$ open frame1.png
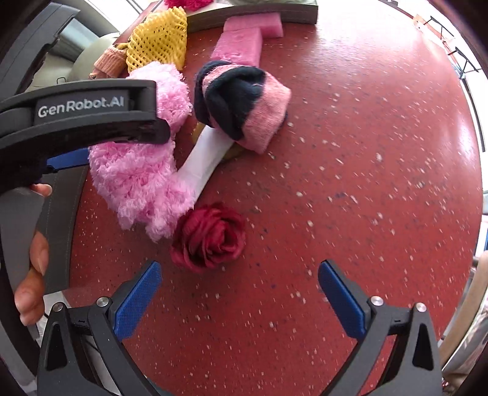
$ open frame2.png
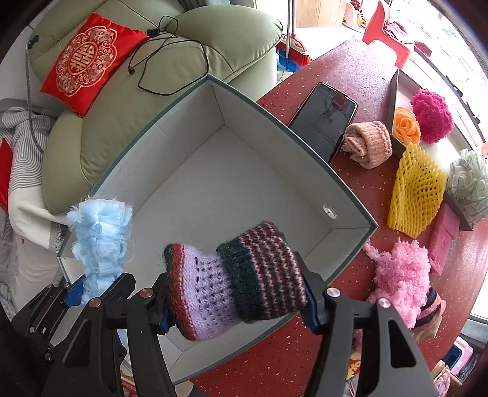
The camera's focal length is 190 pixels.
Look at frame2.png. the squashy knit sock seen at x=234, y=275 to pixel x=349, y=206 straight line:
10.6 centimetres
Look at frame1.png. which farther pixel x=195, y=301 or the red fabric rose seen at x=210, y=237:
Pixel x=195, y=301
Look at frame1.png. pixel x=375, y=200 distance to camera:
12.5 centimetres
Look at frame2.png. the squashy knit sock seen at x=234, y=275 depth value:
8.0 centimetres
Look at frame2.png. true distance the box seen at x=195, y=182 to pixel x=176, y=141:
6.0 centimetres
